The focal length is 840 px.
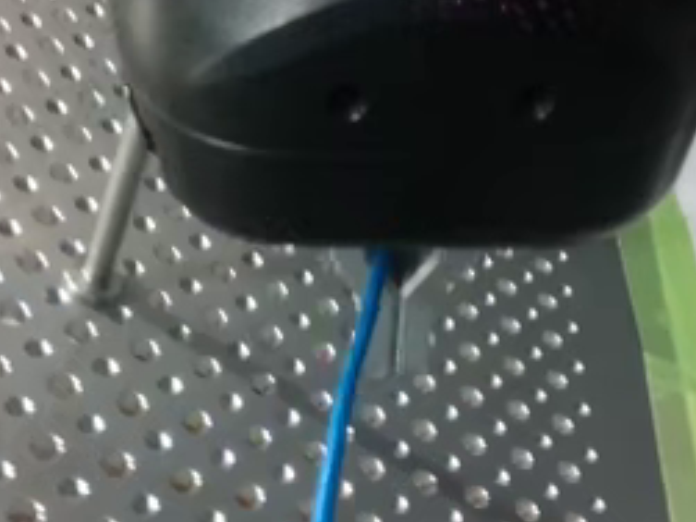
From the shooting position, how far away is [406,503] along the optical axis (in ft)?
0.890

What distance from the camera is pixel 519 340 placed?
339 mm

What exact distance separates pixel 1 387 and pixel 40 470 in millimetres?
28

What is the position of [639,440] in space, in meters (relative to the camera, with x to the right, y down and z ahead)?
(0.115, 0.071, 0.334)

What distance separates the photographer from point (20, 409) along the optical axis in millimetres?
237

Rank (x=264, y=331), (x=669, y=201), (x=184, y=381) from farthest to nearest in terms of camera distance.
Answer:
(x=669, y=201) > (x=264, y=331) > (x=184, y=381)

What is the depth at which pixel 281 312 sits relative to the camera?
0.297 meters

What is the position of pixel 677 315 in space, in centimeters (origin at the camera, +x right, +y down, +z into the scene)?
(15.3, 2.5, 39.3)

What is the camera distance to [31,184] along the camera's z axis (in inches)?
11.27

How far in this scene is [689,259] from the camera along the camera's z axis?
0.424 meters

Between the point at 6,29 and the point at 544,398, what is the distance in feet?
0.817

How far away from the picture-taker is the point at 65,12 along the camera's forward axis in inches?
13.39

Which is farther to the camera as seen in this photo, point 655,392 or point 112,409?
point 655,392

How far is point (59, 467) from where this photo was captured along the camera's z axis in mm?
231

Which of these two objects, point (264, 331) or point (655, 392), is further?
point (655, 392)

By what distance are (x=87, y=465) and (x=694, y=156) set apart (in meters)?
0.382

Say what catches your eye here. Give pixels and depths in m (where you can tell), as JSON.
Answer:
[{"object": "upright post", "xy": [112, 220], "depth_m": 0.245}, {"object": "blue cable", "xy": [336, 462]}]

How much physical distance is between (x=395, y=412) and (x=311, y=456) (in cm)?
3.9
